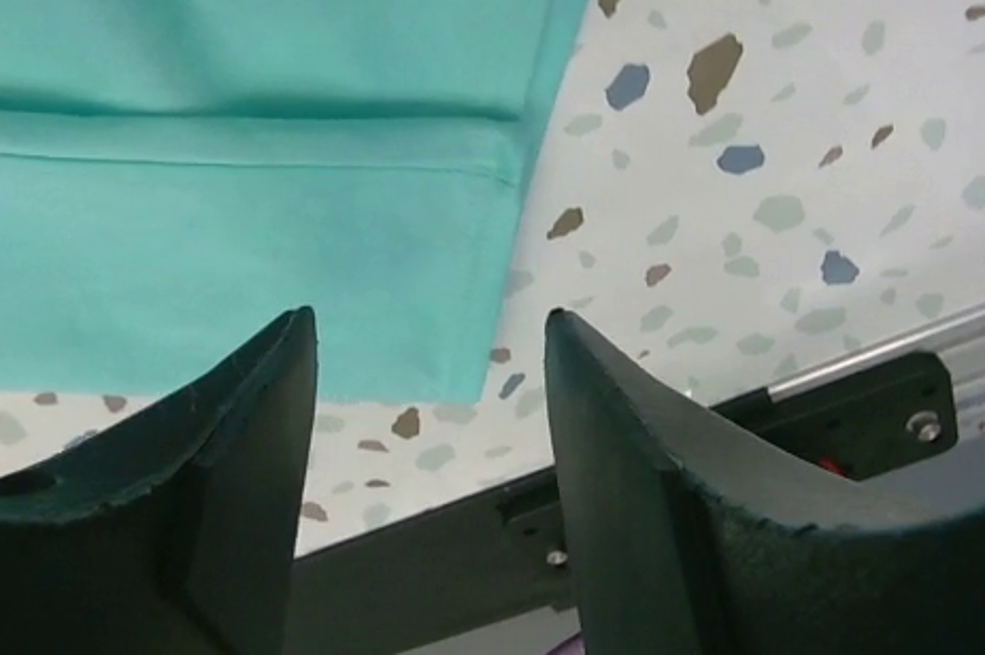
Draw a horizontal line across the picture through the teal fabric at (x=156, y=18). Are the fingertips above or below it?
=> below
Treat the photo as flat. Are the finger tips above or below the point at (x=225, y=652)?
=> above
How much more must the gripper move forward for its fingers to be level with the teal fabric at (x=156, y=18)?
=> about 4.0 inches
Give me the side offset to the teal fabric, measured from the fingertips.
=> 2.9 inches to the left
